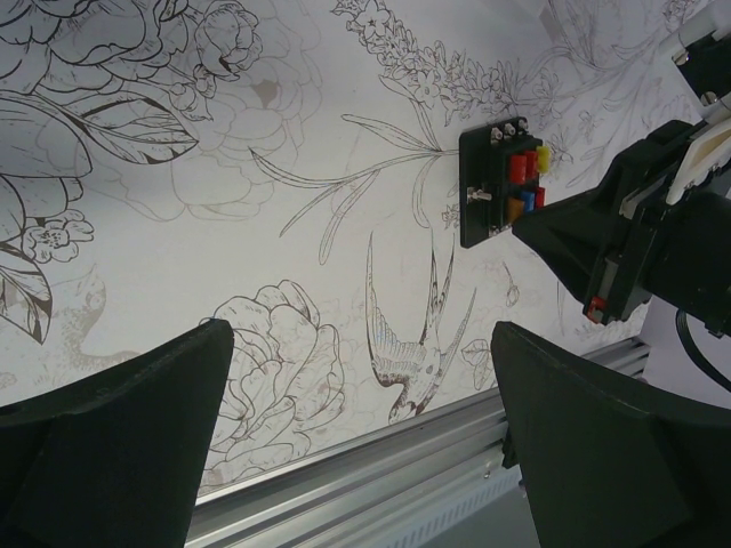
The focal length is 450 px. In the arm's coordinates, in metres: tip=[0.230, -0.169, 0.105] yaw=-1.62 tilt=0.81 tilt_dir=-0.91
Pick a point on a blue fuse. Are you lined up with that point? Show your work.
Blue fuse: pixel (527, 196)
Spot straight below the gripper: (227, 252)
Offset right in the image ~ 0.213 m
Offset up in the image ~ 0.004 m
Image right, in the arm's axes = (cos(yaw), sin(yaw)) = (cos(-1.62), sin(-1.62)) = (-0.049, -0.999)
Image up, in the arm's axes = (-sin(yaw), cos(yaw)) = (0.999, -0.049)
Move = offset right * image right + offset up * image up = 0.213 * (-0.049, -0.999) + 0.004 * (0.999, -0.049) = (-0.006, -0.213) m
Target = tip + move = (0.230, -0.169) + (-0.006, -0.213) = (0.224, -0.382) m
Distance to move = sqrt((-0.006)**2 + (-0.213)**2) = 0.213 m
Lined up (within 0.02 m)? 0.213 >= 0.02, so no
